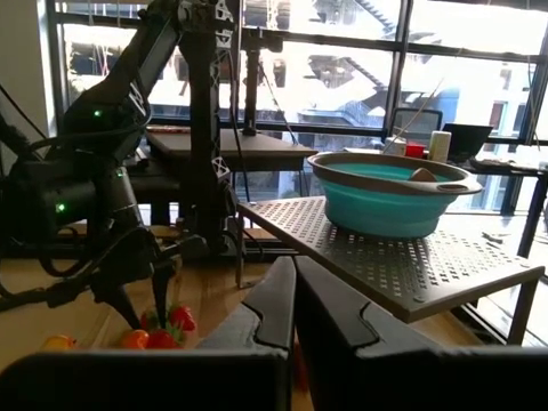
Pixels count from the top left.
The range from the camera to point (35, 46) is 286.6 cm.
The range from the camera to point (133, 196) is 42.1 cm.
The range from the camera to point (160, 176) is 98.4 cm.
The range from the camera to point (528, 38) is 340.4 cm.
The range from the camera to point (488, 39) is 338.0 cm.
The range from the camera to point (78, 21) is 306.3 cm.
